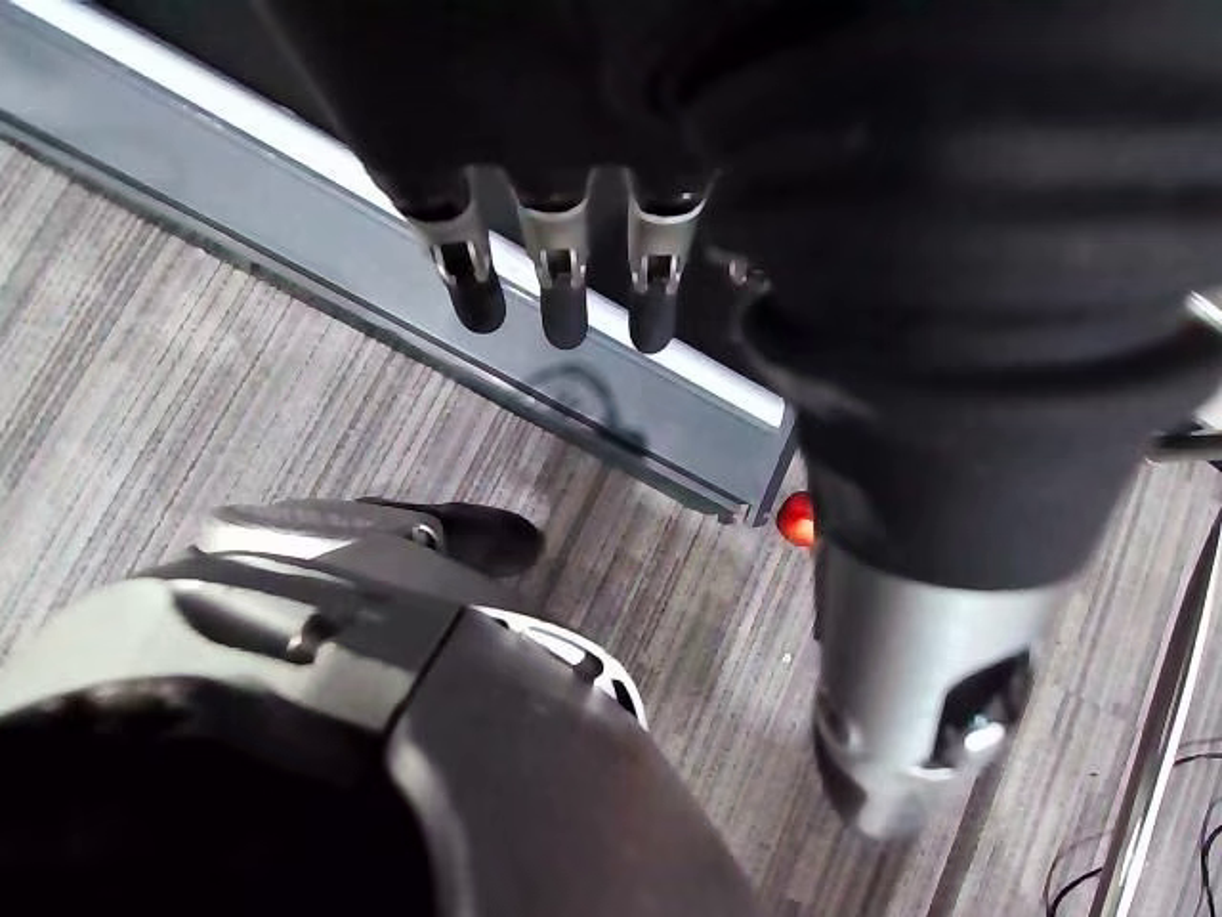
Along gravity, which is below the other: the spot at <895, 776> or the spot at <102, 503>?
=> the spot at <102, 503>
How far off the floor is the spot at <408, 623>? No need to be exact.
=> approximately 18 in
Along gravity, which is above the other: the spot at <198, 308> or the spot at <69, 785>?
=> the spot at <69, 785>
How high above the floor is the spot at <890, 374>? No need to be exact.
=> approximately 21 in
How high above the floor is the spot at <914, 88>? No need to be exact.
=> approximately 22 in
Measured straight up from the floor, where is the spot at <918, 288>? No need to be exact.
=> approximately 21 in
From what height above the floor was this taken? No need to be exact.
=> approximately 23 in
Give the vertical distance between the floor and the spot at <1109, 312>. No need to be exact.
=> approximately 22 in
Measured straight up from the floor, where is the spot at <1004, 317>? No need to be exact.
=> approximately 22 in
